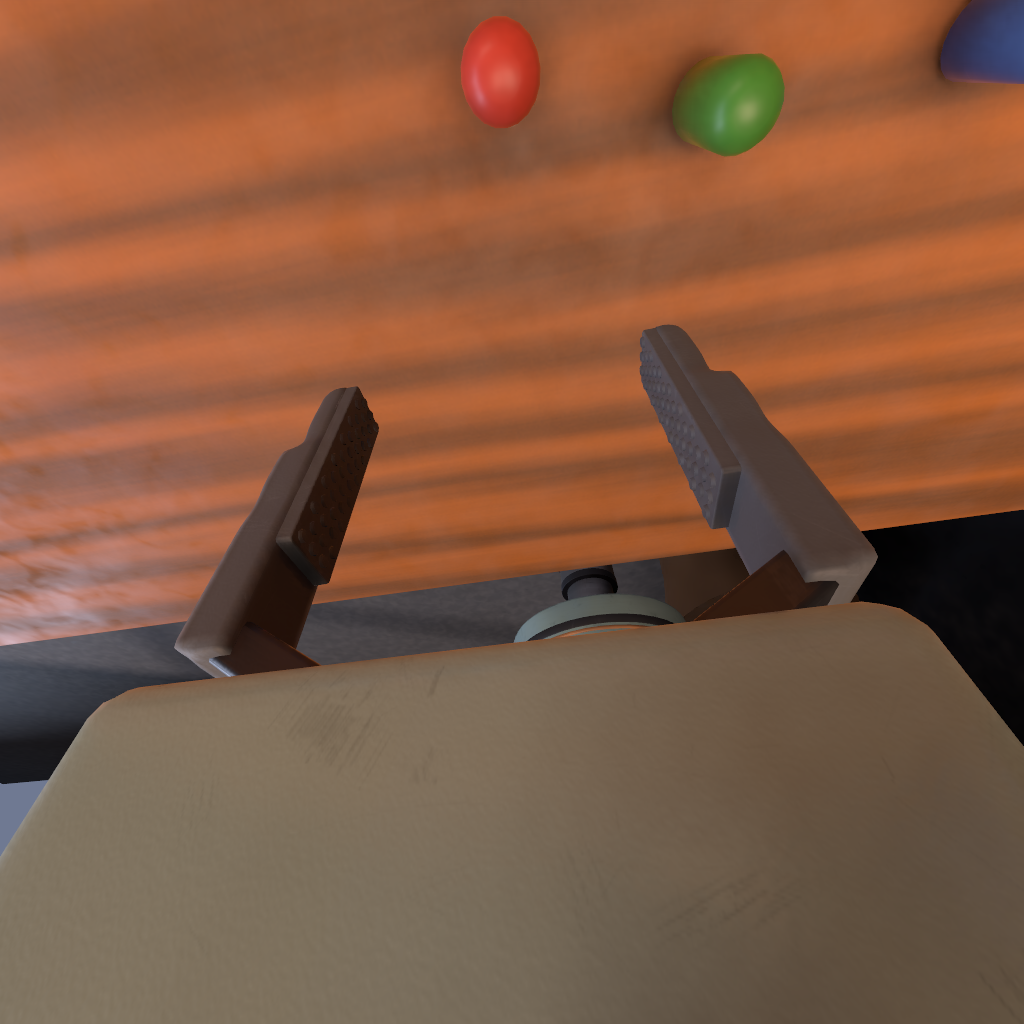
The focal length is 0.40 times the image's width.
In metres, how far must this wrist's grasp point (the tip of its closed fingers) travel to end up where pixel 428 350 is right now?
0.138

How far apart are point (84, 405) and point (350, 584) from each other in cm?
22.0

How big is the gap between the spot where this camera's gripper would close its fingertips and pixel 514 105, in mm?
94

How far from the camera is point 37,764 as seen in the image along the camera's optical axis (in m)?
3.767

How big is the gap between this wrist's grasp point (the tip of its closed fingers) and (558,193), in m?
0.129

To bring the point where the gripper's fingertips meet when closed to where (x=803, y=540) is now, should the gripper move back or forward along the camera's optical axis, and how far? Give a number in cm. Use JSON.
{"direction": "back", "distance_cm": 6.7}

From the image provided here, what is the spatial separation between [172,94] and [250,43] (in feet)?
0.127

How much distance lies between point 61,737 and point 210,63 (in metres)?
4.941

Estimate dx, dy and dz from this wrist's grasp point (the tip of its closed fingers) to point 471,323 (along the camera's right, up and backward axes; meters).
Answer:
(-0.019, 0.064, -0.109)

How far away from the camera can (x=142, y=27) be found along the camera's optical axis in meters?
0.160

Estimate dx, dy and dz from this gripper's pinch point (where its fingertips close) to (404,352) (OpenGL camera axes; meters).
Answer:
(-0.058, 0.052, -0.120)

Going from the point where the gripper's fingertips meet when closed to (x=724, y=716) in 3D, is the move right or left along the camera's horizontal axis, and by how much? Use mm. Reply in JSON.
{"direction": "right", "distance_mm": 21}

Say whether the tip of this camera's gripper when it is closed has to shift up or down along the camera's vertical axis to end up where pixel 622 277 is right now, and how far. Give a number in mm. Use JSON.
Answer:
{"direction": "up", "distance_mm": 81}

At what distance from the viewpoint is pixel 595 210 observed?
204 mm

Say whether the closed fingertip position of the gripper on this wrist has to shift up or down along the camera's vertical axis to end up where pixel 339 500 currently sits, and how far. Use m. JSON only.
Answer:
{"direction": "down", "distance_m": 0.035}

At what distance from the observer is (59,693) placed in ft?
9.162

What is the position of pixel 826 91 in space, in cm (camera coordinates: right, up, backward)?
(12.6, 16.9, -17.7)

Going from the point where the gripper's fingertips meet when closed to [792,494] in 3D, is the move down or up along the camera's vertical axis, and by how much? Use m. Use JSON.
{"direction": "down", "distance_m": 0.035}

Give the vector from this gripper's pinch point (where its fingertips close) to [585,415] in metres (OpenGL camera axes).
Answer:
(0.050, 0.024, -0.152)

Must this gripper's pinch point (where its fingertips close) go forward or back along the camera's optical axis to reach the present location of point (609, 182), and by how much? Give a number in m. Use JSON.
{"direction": "forward", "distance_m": 0.067}
